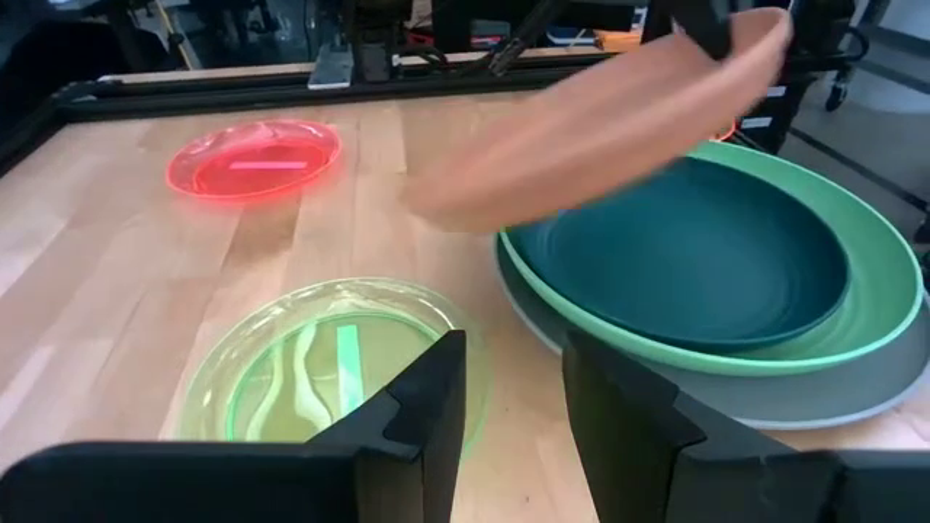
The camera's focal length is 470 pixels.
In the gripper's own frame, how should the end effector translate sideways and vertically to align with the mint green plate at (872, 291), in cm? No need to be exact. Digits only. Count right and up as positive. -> (+22, -5)
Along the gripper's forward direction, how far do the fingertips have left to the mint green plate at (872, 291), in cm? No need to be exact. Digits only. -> 15
